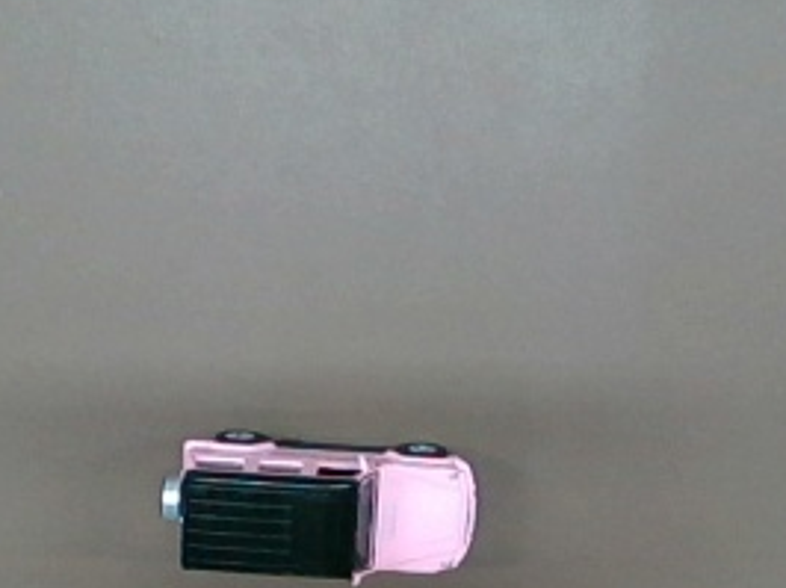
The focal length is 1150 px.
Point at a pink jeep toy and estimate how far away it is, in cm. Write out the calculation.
Location: (264, 503)
Endpoints: (313, 574), (323, 444)
Size in the image = √((323 − 313)² + (574 − 444)²) = 130 px
Actual size ≈ 5.6 cm
Depth = focal length × actual size / size in the image = 1150 × 5.6 / 130 = 49.5 cm
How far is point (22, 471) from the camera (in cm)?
51.4
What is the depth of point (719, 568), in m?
0.52
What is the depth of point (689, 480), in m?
0.51
